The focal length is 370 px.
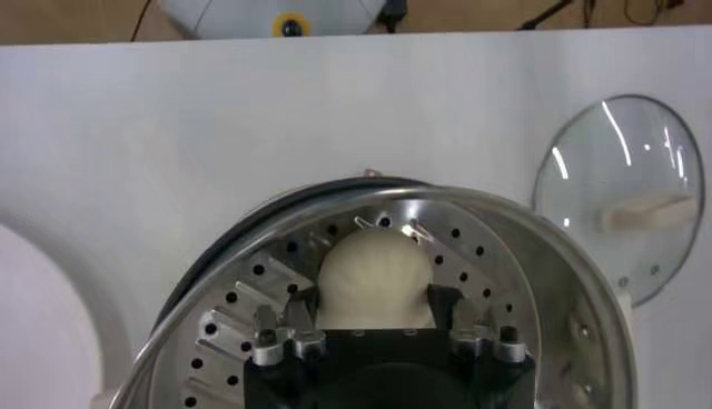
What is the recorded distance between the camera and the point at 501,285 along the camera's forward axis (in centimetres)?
27.4

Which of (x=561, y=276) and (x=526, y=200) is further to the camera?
(x=526, y=200)

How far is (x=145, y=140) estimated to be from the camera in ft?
1.087

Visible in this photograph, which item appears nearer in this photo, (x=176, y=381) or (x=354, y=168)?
(x=176, y=381)

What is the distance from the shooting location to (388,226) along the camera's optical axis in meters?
0.244

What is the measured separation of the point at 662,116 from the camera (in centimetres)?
48.6

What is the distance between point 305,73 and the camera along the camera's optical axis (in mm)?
363

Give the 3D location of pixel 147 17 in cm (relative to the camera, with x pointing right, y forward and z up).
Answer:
(-56.5, 96.8, 51.8)

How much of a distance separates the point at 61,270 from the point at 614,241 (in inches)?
24.45

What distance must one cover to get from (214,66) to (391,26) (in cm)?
81.6

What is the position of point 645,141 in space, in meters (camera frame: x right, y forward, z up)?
(0.381, 0.482, 0.092)

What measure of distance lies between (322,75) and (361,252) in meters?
0.213

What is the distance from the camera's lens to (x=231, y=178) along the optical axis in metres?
0.355

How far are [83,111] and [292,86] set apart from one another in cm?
18.3

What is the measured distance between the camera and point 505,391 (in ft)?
0.437

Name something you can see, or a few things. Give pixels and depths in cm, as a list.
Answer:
- steamed baozi (373, 278): 23.2 cm
- perforated tray (239, 301): 22.4 cm

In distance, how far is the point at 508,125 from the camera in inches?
16.91

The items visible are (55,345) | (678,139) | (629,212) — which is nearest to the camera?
(55,345)
